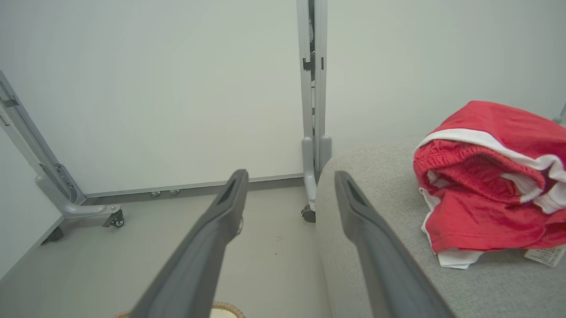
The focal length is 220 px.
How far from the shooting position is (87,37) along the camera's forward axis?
0.61 metres

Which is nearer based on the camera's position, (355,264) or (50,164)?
(355,264)

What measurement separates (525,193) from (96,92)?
1.01 m

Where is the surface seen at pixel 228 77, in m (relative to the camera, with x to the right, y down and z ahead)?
(-0.168, -0.254, 0.682)

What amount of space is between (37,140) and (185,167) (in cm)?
52.2

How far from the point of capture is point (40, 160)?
0.74 m

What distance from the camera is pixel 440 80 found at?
699 millimetres

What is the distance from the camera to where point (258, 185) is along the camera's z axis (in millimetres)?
949

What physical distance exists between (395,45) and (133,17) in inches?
30.00

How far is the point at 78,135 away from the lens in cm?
75.5

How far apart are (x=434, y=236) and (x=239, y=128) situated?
0.65 m

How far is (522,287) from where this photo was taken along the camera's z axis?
7.49 inches

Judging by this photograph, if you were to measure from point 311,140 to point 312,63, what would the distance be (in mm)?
256

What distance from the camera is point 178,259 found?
0.06m

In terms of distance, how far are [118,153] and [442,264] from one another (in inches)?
38.41

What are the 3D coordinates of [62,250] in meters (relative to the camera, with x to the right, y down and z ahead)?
(-0.788, 0.333, 0.743)

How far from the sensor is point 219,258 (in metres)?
0.08

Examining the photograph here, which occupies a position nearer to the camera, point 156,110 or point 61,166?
point 156,110

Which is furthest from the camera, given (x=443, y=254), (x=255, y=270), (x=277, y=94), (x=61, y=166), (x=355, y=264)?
(x=61, y=166)

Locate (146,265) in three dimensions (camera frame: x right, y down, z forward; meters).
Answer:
(-0.424, 0.336, 0.667)

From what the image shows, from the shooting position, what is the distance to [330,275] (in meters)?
0.39

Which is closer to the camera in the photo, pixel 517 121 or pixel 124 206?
pixel 517 121

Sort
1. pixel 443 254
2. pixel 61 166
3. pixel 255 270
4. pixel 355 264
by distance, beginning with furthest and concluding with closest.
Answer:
pixel 61 166, pixel 255 270, pixel 355 264, pixel 443 254
